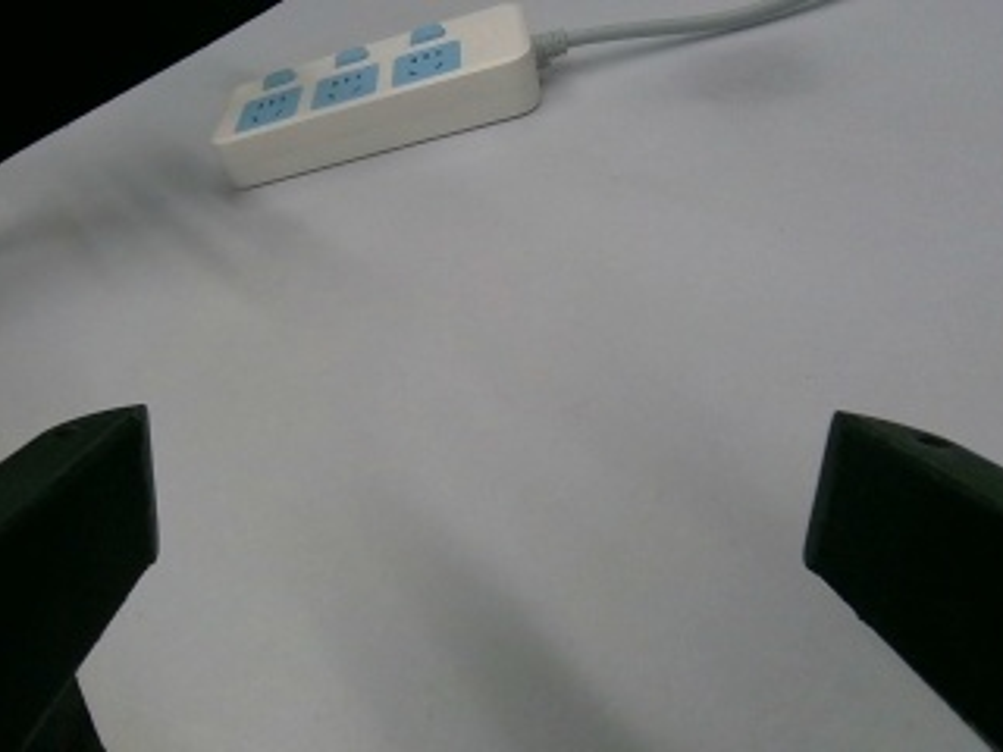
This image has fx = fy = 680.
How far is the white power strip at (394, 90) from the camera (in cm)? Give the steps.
Actual size ≈ 16.1 cm
Endpoints: (213, 140), (534, 53)
Size in the image = sqrt((534 - 213)^2 + (140 - 53)^2) = 333 px
Depth = focal length * actual size / size in the image = 680 * 16.1 / 333 = 32.9 cm
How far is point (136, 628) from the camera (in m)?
0.20
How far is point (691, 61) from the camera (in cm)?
31.1
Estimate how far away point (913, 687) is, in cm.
13.5
